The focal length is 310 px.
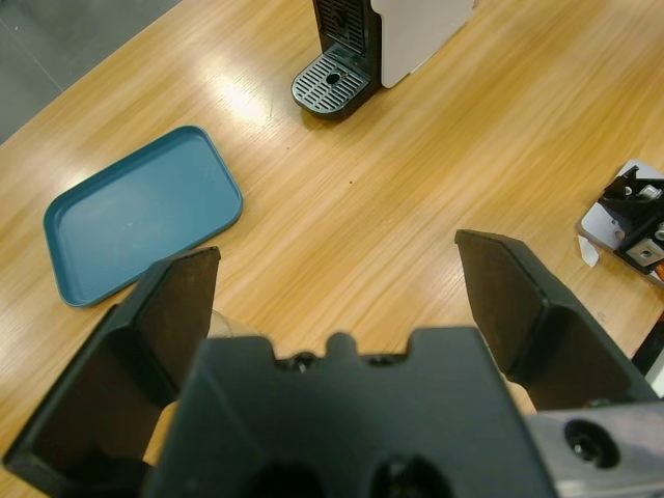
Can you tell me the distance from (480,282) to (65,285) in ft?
1.507

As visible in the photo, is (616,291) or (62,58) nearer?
(616,291)

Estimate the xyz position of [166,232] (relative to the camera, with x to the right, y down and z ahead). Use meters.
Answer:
(-0.211, -0.044, 0.376)

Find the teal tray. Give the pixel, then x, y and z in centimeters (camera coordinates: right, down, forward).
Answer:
(146, 213), at (-24.3, -7.1, 38.9)

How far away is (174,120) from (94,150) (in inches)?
4.81

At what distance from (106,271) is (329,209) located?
280 millimetres

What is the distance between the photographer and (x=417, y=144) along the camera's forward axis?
1.226 feet

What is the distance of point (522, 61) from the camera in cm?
39.3

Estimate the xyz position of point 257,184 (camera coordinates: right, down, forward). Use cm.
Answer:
(-10.1, -10.6, 38.3)

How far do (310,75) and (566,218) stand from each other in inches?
13.53

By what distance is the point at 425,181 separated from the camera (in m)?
0.357

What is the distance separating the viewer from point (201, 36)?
1.574 ft

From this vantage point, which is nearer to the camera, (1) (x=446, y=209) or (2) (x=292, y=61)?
(1) (x=446, y=209)

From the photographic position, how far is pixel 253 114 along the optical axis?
0.419 meters

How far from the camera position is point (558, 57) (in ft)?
1.276

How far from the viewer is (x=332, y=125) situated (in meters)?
0.398

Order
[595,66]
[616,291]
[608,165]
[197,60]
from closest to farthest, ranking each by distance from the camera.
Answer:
[616,291]
[608,165]
[595,66]
[197,60]

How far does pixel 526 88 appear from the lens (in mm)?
380
